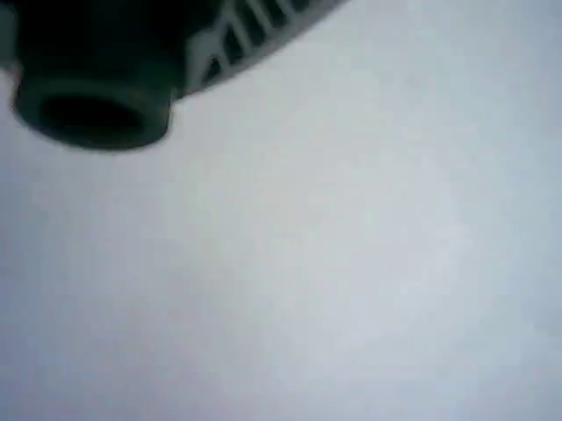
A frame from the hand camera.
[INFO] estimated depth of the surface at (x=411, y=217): 7 inches.
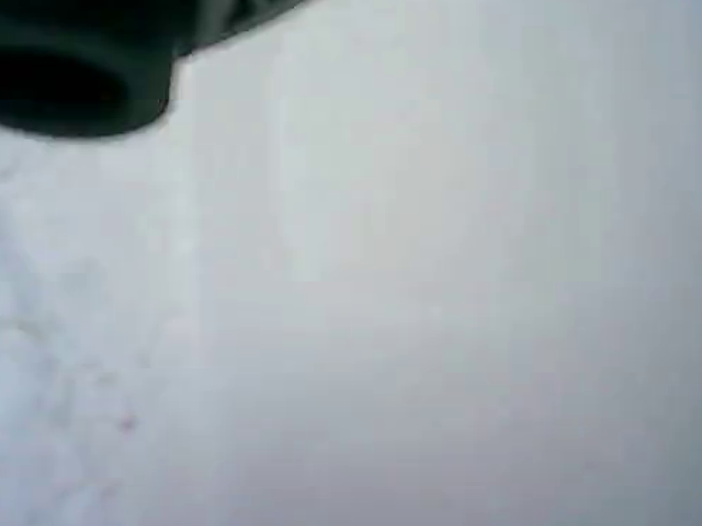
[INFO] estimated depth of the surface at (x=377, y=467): 10 inches.
